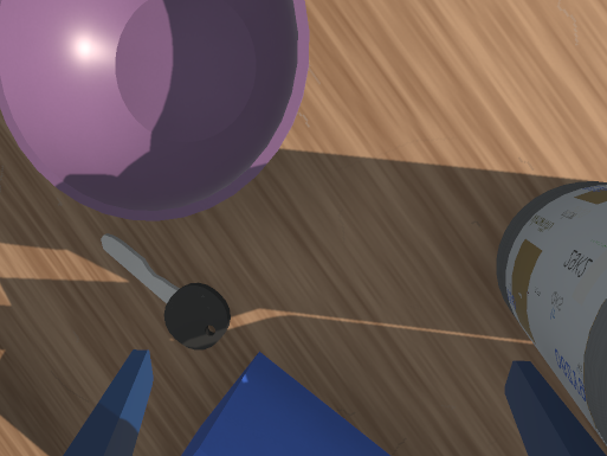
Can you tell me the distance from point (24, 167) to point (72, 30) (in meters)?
0.058

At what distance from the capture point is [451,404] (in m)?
0.182

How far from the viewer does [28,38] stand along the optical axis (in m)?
0.158

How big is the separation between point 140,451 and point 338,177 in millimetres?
134

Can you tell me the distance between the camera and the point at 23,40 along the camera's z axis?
0.514 ft

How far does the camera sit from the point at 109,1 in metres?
0.169

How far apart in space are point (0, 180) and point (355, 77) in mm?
140

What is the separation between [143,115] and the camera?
0.179 metres

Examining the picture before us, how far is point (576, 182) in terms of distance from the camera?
162 millimetres

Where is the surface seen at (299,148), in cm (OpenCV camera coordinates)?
(-0.1, -2.7, 17.6)

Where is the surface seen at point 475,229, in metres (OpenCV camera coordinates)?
(0.056, 0.000, 0.171)

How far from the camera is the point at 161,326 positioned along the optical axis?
0.640 ft

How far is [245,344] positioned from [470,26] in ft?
0.431

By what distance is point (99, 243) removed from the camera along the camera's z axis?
0.194 metres
